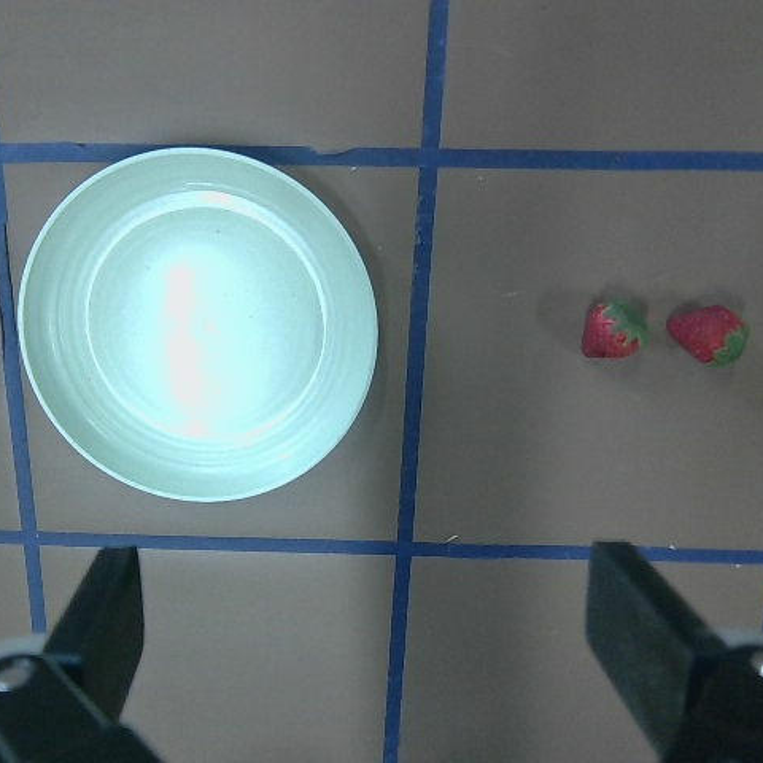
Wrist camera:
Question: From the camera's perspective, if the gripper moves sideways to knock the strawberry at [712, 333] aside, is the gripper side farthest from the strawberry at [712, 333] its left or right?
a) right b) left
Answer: b

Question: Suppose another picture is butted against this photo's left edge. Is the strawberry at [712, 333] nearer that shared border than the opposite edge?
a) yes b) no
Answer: b

